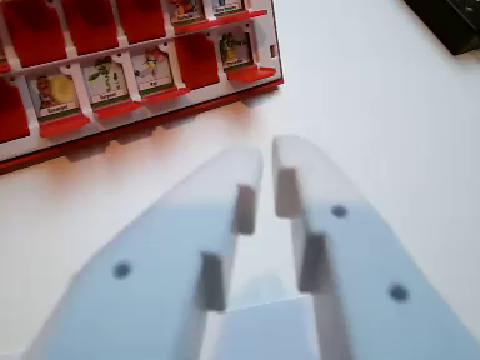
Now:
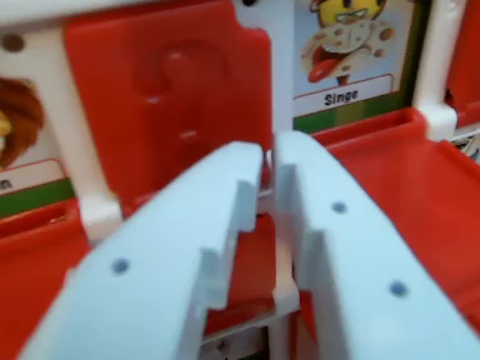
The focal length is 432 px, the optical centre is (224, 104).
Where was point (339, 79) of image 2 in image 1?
out of view
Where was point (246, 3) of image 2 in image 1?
out of view
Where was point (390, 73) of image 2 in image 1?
out of view
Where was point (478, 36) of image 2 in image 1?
out of view
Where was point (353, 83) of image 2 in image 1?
out of view
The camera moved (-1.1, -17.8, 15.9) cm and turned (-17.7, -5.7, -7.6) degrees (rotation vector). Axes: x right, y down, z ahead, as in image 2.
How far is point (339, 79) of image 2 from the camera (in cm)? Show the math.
Same point in image 1: out of view, so can't triangulate
Depth ≈ 7.9 cm
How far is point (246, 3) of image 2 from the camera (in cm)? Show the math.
Same point in image 1: out of view, so can't triangulate
Depth ≈ 6.1 cm
